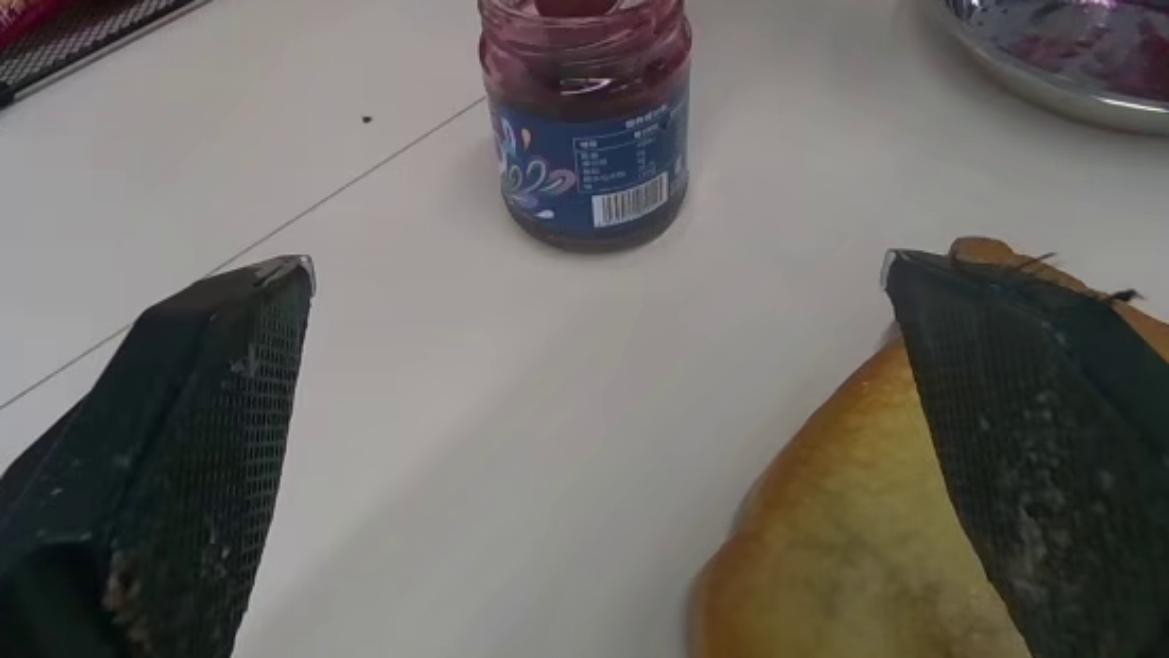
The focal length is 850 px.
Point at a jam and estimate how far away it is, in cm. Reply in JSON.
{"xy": [586, 92], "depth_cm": 21.0}
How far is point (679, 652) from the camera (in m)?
0.171
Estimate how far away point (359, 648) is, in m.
0.178
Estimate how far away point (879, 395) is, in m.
0.184
